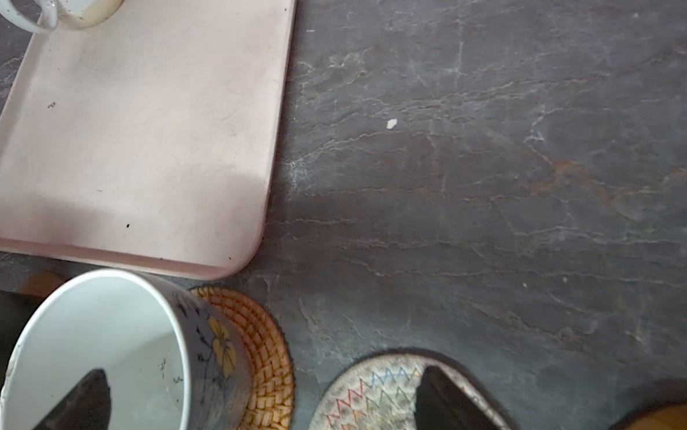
(1) Which one is deeper in the image, the point at <684, 384> or the point at <201, 14>? Answer in a sentence.
Solution: Out of the point at <201, 14> and the point at <684, 384>, the one further from the camera is the point at <201, 14>.
(2) Depth of the point at <522, 400> from the viewer (inches)? Answer in a sentence.
Solution: By my estimate, the point at <522, 400> is 8.7 inches from the camera.
(3) is the point at <323, 185> more distant from the lens than the point at <105, 313>
Solution: yes
